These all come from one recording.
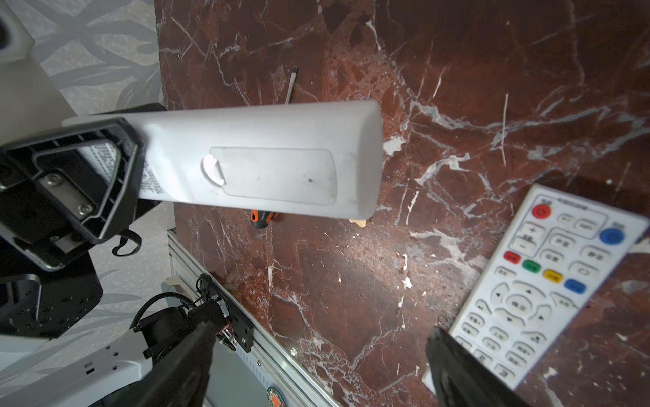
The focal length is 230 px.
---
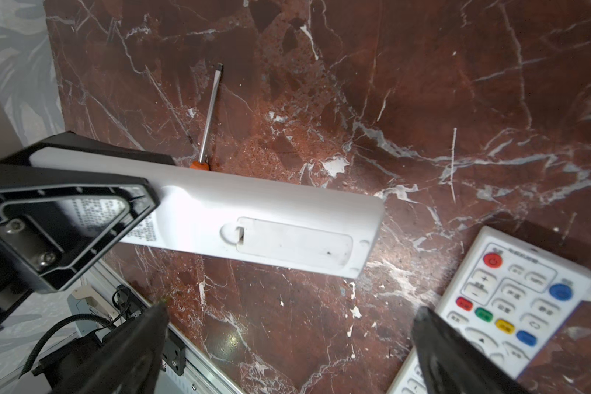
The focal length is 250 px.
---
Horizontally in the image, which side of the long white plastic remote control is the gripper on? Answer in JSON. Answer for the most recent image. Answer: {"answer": "left"}
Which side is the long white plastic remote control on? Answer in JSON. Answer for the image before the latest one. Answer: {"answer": "right"}
